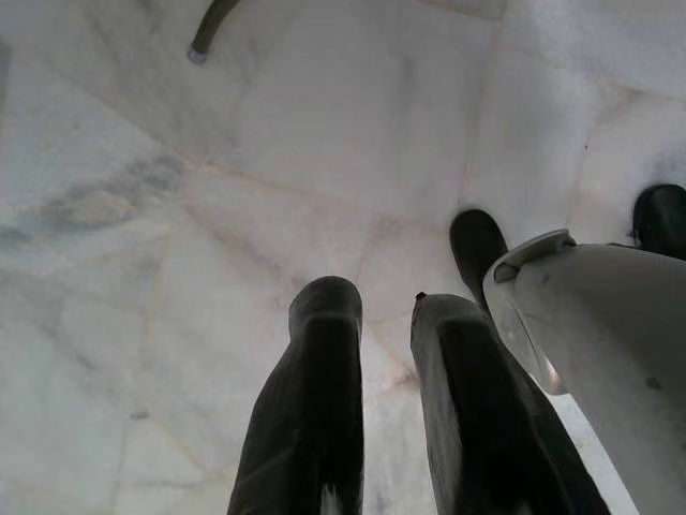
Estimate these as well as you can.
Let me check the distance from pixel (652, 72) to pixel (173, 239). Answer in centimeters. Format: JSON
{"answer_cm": 72}
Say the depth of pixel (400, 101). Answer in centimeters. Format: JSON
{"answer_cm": 62}
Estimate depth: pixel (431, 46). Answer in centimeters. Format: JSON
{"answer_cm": 60}
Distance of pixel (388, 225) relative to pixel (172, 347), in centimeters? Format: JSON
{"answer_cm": 40}
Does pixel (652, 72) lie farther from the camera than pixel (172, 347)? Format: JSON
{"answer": false}
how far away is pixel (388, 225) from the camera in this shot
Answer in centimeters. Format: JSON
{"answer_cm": 64}
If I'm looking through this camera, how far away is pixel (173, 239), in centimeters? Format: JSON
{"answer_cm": 69}
